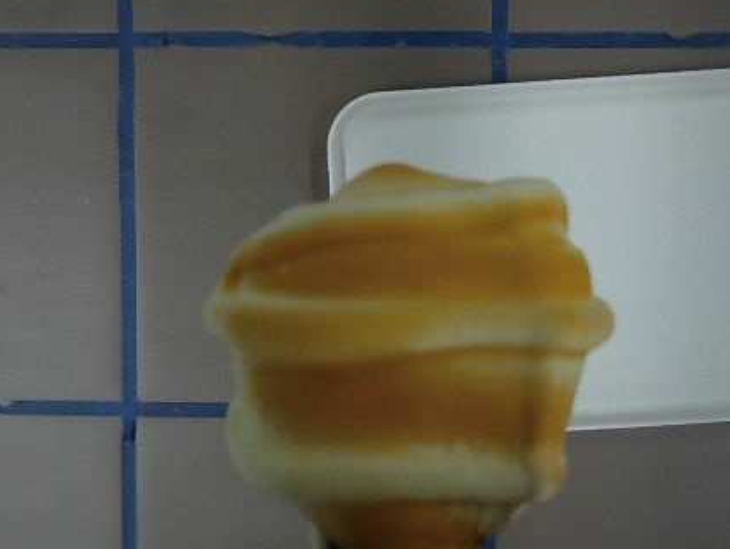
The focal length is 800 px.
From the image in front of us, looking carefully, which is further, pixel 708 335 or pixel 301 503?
pixel 708 335

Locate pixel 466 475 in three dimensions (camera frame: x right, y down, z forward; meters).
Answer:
(0.015, 0.031, 0.124)

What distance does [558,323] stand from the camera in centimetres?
12.6

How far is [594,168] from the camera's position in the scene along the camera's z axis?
0.51 meters

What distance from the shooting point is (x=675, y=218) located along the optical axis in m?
0.52

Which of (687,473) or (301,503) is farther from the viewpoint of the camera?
(687,473)

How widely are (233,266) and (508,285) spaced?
4.4 cm

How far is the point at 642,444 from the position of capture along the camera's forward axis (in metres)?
0.53

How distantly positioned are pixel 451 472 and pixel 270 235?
0.05 metres

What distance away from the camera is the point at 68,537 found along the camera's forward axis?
535 mm

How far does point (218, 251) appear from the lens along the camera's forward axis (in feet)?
1.70

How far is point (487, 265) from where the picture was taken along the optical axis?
0.12m

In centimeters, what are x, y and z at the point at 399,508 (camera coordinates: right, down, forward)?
(0.5, 3.6, 12.5)

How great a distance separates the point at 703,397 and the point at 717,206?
0.403 feet

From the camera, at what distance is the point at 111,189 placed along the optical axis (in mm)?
514

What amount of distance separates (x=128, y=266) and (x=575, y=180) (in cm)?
29.3

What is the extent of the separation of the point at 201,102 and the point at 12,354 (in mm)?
208

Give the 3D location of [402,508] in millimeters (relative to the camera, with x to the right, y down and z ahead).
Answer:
(6, 36, 125)

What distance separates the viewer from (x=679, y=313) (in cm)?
52.2

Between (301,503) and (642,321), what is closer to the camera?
(301,503)

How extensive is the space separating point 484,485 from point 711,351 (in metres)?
0.45
